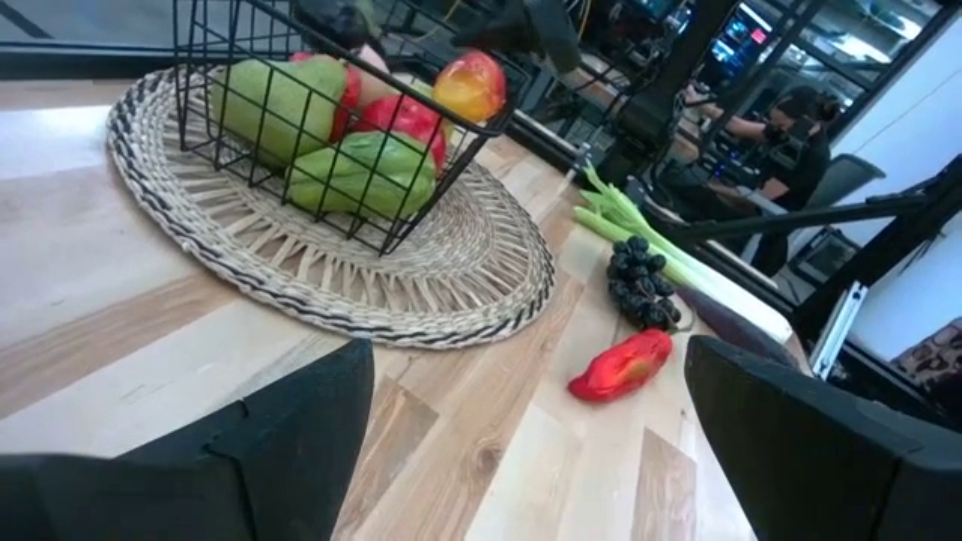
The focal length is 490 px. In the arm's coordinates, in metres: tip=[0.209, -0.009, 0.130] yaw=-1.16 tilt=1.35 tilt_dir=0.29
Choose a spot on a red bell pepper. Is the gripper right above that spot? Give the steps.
Red bell pepper: pixel (623, 368)
Spot straight below the gripper: below the image
Gap right in the image ~ 0.166 m
Gap up in the image ~ 0.176 m
Image right, in the arm's axes = (cos(yaw), sin(yaw)) = (cos(-1.16), sin(-1.16)) = (0.399, -0.917)
Image up, in the arm's axes = (-sin(yaw), cos(yaw)) = (0.917, 0.399)
Move = gap right * image right + gap up * image up = 0.166 * (0.399, -0.917) + 0.176 * (0.917, 0.399) = (0.228, -0.082) m
Target = tip + move = (0.209, -0.009) + (0.228, -0.082) = (0.437, -0.091) m
Length of the move = sqrt(0.228**2 + (-0.082)**2) = 0.242 m
Lined up (within 0.02 m)? 0.242 >= 0.02, so no
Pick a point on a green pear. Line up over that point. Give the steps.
Green pear: pixel (278, 90)
Spot straight below the gripper: below the image
Gap right in the image ~ -0.132 m
Gap up in the image ~ 0.268 m
Image right, in the arm's axes = (cos(yaw), sin(yaw)) = (cos(-1.16), sin(-1.16)) = (0.399, -0.917)
Image up, in the arm's axes = (-sin(yaw), cos(yaw)) = (0.917, 0.399)
Move = gap right * image right + gap up * image up = -0.132 * (0.399, -0.917) + 0.268 * (0.917, 0.399) = (0.193, 0.228) m
Target = tip + move = (0.209, -0.009) + (0.193, 0.228) = (0.402, 0.219) m
Length of the move = sqrt(0.193**2 + 0.228**2) = 0.299 m
Lined up already (within 0.02 m)? 0.299 >= 0.02, so no
